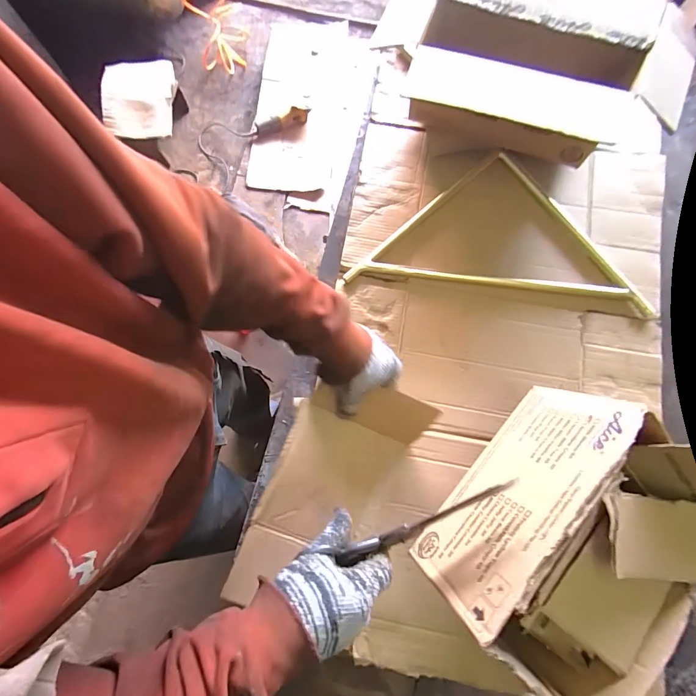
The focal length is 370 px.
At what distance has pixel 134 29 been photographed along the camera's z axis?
1373 mm

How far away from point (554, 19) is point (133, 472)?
2.416ft

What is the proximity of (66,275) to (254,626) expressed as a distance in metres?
0.300

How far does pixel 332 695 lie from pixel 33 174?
1.342 meters

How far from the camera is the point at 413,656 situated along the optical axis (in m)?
0.472

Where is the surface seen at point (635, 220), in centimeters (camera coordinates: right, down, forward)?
(46.9, -20.8, 59.9)

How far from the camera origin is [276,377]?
4.324ft

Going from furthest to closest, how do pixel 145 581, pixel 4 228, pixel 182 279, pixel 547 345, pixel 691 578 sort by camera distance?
1. pixel 145 581
2. pixel 547 345
3. pixel 691 578
4. pixel 182 279
5. pixel 4 228

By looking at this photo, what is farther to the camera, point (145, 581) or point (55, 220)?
point (145, 581)

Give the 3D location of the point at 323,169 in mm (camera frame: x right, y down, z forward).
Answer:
(-95, -684, 1405)

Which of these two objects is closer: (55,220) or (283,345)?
(55,220)

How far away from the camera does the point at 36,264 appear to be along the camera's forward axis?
18.1 centimetres

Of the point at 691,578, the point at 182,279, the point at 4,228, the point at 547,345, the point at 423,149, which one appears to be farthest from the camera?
the point at 423,149

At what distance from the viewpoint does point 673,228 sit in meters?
0.600

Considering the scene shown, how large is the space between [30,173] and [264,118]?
1465 mm

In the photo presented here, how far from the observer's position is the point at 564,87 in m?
0.496

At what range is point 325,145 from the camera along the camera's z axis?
1422 millimetres

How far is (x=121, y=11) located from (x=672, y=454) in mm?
1982

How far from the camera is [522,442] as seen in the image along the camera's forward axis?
43.6 cm

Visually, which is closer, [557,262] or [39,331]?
[39,331]

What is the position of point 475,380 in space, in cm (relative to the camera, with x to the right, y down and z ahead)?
(19.4, 5.0, 56.0)

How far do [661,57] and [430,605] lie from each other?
0.785 meters

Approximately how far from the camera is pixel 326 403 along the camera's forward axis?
52.8 centimetres
